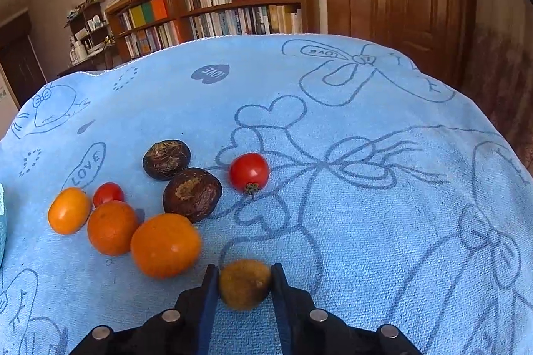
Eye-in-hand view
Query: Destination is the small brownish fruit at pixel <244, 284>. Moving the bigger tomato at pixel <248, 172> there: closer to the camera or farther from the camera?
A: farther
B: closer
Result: B
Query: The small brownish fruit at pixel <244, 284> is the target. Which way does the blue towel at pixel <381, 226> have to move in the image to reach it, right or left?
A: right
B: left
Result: B
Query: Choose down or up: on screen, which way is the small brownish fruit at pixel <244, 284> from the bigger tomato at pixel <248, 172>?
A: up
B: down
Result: B
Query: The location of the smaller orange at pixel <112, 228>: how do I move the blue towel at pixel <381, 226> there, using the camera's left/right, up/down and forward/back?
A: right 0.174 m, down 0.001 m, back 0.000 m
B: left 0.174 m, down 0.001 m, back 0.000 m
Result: B
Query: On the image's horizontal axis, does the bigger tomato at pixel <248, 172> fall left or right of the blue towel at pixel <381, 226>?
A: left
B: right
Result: A
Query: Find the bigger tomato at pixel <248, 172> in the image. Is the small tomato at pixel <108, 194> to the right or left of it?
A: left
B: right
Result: A
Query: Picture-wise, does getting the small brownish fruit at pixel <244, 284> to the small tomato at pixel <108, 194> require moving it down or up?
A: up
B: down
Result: A
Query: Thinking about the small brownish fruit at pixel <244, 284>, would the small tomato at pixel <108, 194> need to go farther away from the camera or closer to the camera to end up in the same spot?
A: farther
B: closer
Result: B
